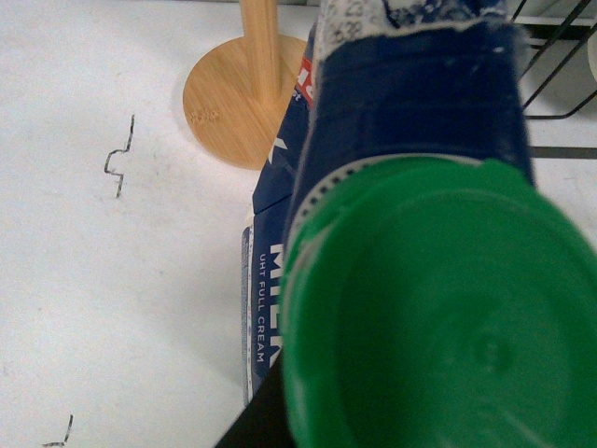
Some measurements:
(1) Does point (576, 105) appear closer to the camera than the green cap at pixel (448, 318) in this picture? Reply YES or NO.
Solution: NO
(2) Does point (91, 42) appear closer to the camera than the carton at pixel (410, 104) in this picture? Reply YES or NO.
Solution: NO
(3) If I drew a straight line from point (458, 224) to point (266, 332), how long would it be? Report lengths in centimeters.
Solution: Around 7.2 cm
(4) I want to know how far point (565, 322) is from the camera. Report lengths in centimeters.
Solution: Around 6.8 cm
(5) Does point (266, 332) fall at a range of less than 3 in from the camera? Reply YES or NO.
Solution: NO
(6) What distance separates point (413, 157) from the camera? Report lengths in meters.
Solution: Around 0.064 m
